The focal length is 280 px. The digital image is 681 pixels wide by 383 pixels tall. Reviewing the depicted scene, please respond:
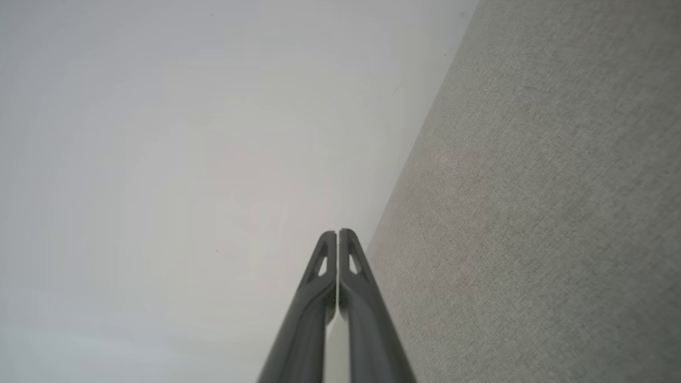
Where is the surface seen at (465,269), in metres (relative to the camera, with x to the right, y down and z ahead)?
(0.098, 0.061, 0.220)

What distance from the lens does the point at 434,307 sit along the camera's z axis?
24.8cm

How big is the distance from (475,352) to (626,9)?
225 mm

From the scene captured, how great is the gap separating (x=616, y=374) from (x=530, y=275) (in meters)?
0.059

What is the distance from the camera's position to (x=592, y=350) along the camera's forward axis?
13.2 centimetres

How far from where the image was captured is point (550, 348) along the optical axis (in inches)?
5.92

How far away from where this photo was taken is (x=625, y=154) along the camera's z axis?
0.437 ft

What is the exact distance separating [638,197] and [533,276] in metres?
0.068

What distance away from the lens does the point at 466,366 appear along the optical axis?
0.658 feet

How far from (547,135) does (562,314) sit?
0.346ft

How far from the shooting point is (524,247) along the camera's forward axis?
0.177m

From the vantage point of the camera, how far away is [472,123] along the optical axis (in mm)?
255

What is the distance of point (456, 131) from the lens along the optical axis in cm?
28.1

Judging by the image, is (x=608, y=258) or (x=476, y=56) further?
(x=476, y=56)

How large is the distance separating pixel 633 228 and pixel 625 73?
80 millimetres

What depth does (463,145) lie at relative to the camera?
0.262 meters

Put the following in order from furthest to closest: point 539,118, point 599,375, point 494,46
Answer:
point 494,46 > point 539,118 > point 599,375

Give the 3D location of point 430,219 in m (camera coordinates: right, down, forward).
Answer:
(0.092, 0.029, 0.288)

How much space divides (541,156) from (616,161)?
4.3 centimetres

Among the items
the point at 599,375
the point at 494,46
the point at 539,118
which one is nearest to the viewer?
the point at 599,375

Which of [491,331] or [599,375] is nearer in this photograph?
[599,375]

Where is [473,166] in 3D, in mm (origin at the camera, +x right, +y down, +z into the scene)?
(113, -21, 239)
